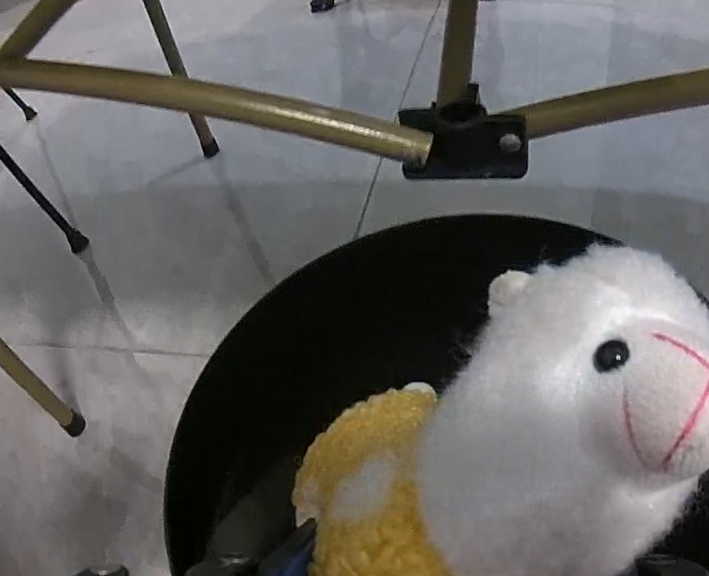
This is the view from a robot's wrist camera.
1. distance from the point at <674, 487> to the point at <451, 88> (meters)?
Approx. 0.194m.
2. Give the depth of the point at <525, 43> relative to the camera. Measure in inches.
Approx. 34.6in.
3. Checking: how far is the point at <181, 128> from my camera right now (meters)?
Approx. 0.893m.
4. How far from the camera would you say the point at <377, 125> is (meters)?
Approx. 0.222m.
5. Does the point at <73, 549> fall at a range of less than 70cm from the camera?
Yes.
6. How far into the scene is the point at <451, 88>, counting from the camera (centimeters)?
Approx. 23.8cm.
